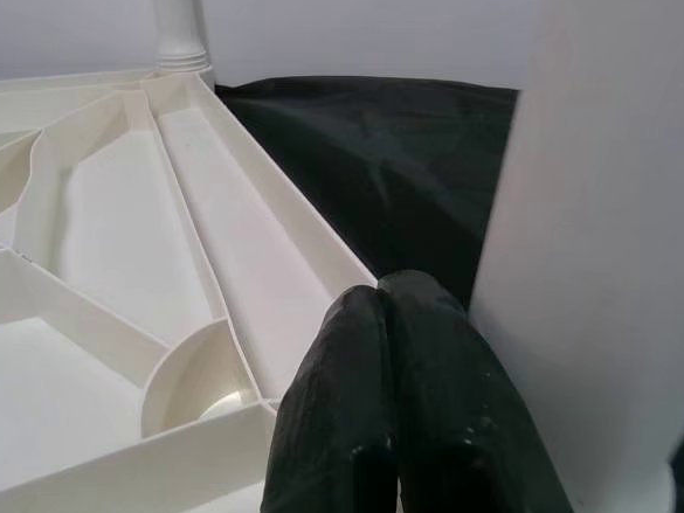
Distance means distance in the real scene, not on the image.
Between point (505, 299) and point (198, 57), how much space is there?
1.491 feet

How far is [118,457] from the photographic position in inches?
4.01

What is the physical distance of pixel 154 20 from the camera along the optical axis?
43.9 centimetres

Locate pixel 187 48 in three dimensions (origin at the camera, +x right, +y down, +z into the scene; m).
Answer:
(-0.148, -0.199, 0.449)

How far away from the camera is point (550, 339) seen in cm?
7.2

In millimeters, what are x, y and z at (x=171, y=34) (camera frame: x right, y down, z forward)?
(-162, -210, 444)

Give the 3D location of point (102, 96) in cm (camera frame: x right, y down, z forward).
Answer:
(-19.9, -13.3, 38.9)

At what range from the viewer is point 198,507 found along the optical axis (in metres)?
0.113

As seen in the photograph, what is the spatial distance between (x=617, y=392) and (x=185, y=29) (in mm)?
479

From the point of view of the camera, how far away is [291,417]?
0.063 metres

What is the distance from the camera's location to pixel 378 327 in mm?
71

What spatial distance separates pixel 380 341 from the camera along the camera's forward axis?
0.225 feet

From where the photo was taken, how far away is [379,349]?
67 mm

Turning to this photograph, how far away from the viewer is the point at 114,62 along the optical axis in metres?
0.449

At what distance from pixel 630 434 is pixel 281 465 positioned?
0.191 feet
